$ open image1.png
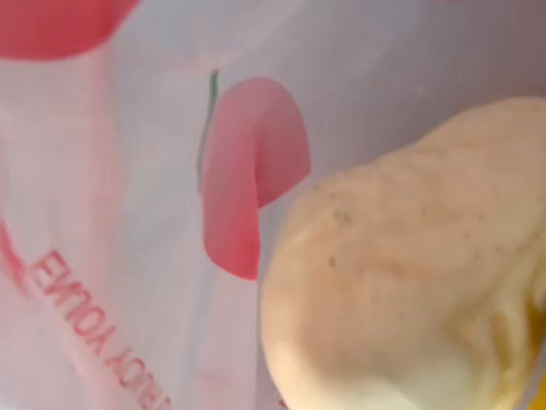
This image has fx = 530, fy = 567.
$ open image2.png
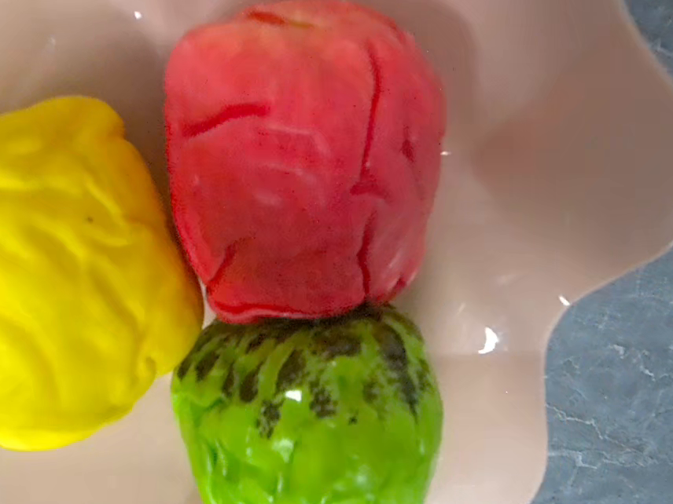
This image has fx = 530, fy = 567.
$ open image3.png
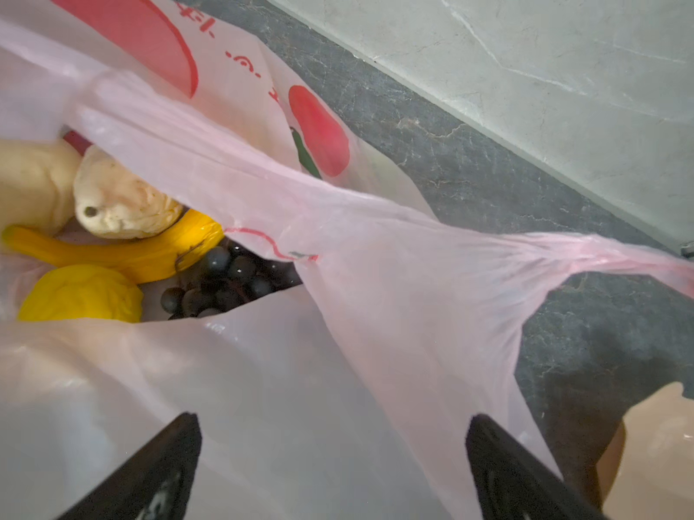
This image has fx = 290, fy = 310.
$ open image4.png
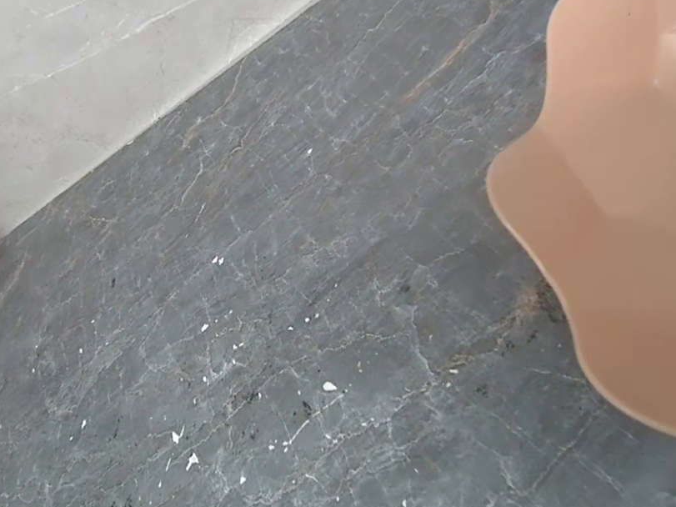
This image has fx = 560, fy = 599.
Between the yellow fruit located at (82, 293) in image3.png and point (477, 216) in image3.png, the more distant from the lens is point (477, 216) in image3.png.
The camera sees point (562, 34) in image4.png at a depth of 11 inches.
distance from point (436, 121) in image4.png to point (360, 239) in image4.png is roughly 4 inches
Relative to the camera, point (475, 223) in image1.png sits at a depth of 4 inches.
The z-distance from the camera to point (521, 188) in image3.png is 16 inches.
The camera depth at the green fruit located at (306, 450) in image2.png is 4 inches.
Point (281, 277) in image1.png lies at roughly 5 inches from the camera.
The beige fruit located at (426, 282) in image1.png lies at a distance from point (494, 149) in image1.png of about 1 inch.
